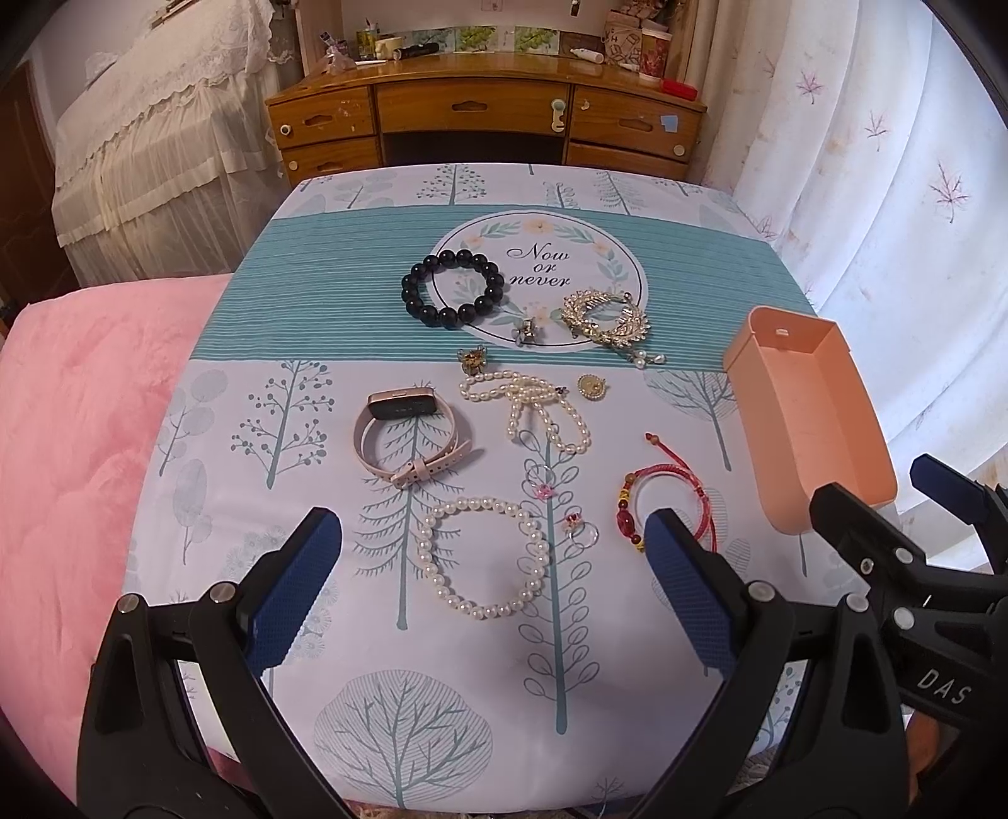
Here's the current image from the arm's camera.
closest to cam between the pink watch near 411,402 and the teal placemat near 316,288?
the pink watch
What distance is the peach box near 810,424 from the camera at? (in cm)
26.6 centimetres
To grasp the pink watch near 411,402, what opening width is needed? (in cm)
7.3 centimetres
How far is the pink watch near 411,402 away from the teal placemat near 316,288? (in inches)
7.3 inches
